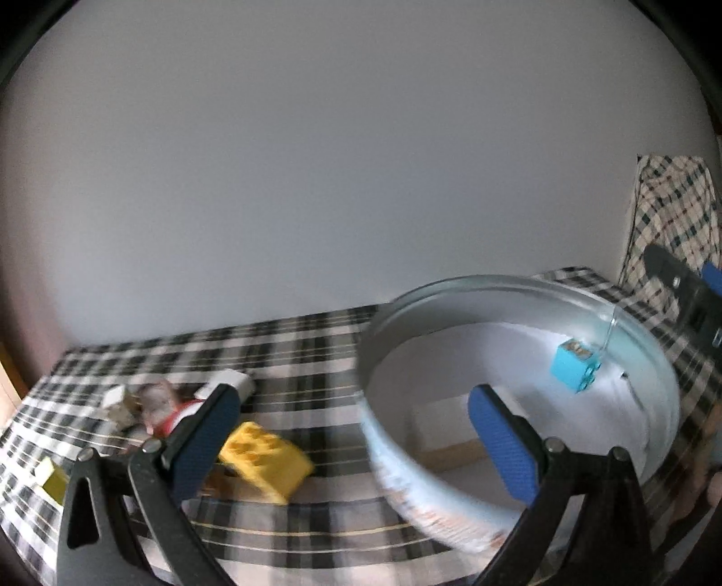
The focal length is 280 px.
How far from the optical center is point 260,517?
0.437 feet

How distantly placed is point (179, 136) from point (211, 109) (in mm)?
56

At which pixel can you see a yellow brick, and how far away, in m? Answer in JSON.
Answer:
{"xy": [264, 454], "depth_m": 0.143}

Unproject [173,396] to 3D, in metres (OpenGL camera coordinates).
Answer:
(-0.179, -0.087, -0.225)

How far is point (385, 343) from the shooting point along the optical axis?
256 mm

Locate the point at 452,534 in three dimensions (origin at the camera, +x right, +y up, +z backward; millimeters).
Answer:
(50, -114, -98)

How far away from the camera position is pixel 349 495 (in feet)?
0.49

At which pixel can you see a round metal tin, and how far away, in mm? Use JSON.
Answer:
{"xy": [456, 293], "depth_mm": 284}

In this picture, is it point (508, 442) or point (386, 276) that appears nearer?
point (508, 442)

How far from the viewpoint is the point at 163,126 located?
24.6cm

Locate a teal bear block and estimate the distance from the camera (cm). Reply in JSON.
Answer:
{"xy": [576, 371], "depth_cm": 17.7}

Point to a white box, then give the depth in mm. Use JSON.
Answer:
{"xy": [445, 426], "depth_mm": 156}

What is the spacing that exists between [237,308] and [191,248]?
4.34 inches

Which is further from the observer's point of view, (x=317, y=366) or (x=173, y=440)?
(x=317, y=366)

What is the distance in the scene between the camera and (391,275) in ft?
1.26

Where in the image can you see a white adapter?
(230, 382)

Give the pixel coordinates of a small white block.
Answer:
(118, 399)

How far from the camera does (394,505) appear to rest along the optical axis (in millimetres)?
135

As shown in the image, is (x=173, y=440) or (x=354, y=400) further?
(x=354, y=400)

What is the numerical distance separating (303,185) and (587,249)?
1.823ft

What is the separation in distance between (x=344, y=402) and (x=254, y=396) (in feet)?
0.29

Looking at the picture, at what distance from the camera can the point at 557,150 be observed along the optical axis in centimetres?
31.8

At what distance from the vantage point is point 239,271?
0.35 metres
